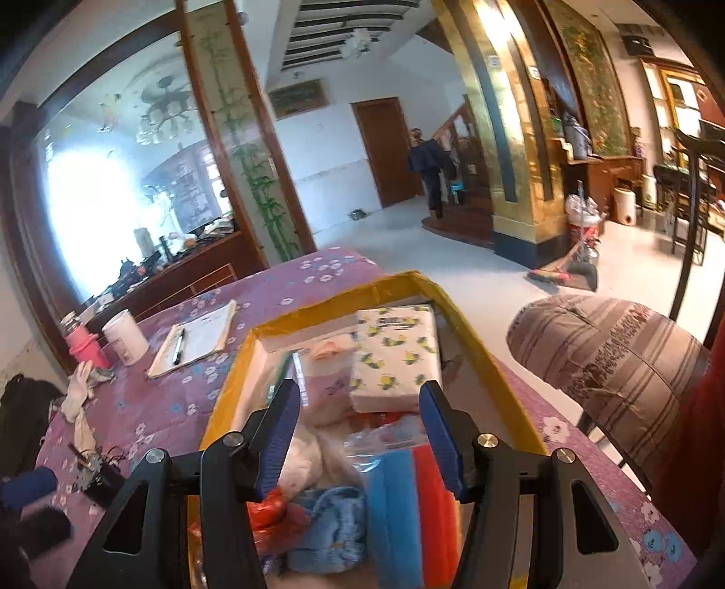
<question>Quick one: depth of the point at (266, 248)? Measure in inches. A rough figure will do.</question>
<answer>52</answer>
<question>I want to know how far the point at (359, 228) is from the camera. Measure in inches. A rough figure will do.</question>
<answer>154</answer>
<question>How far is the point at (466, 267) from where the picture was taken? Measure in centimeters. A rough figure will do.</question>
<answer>203</answer>
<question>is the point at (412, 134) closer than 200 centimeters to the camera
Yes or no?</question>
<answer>no</answer>
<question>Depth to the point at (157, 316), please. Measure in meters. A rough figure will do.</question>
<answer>0.64</answer>
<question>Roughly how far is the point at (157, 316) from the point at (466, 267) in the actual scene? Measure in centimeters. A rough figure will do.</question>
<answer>202</answer>
